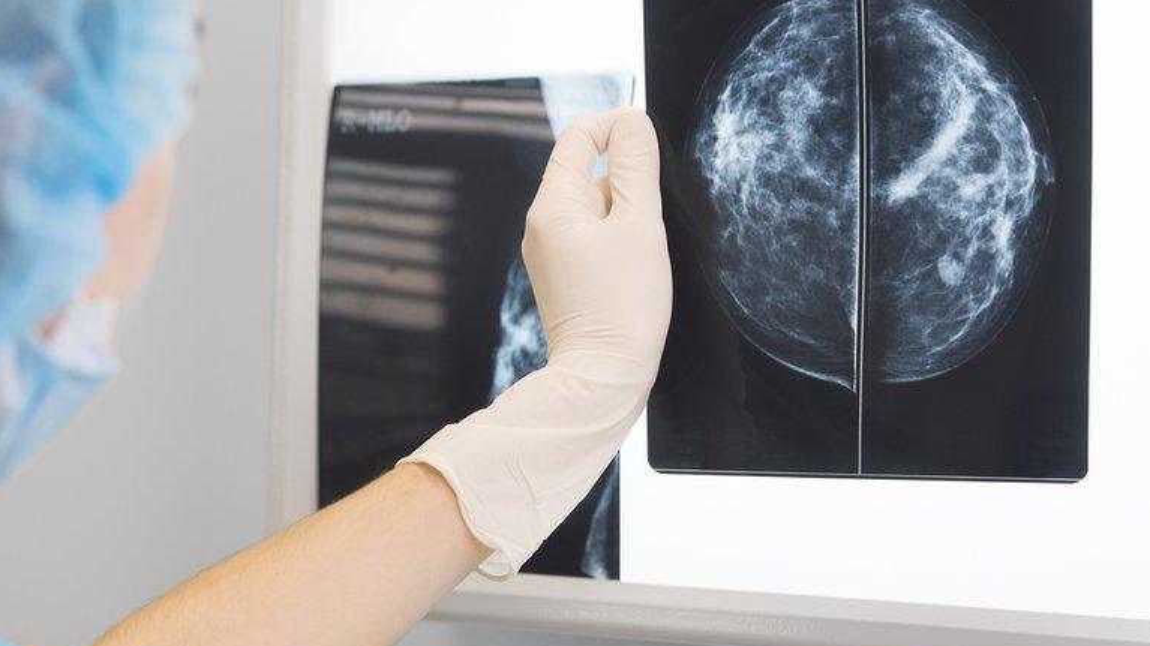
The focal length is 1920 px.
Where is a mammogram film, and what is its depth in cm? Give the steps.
Pixel: (440, 278)
Opposite edges: (440, 84), (525, 570)
Size in the image = sqrt((525 - 440)^2 + (570 - 84)^2) = 493 px
True size ≈ 25.4 cm
Distance from the camera = focal length * true size / size in the image = 1920 * 25.4 / 493 = 98.9 cm
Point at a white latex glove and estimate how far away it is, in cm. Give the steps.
Pixel: (586, 343)
Opposite edges: (497, 577), (640, 114)
Size in the image = sqrt((640 - 497)^2 + (577 - 114)^2) = 485 px
True size ≈ 23.3 cm
Distance from the camera = focal length * true size / size in the image = 1920 * 23.3 / 485 = 92.2 cm
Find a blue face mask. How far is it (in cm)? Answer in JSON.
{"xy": [38, 390], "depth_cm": 67.3}
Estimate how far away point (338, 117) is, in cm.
100.5
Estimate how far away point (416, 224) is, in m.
0.991
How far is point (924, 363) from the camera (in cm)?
92.9
